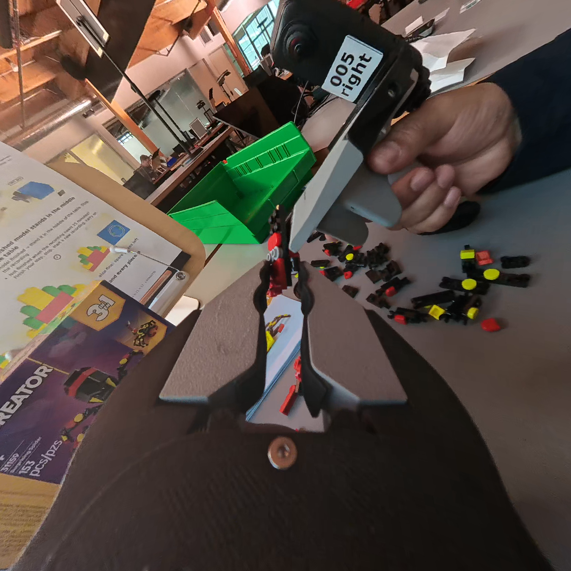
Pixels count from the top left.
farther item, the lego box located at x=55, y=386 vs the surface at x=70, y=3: surface at x=70, y=3
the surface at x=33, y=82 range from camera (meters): 4.497
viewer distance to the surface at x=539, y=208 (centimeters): 18.2
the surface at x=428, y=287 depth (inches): 7.6
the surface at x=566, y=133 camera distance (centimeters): 17.6
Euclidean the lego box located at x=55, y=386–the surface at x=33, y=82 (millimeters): 7377
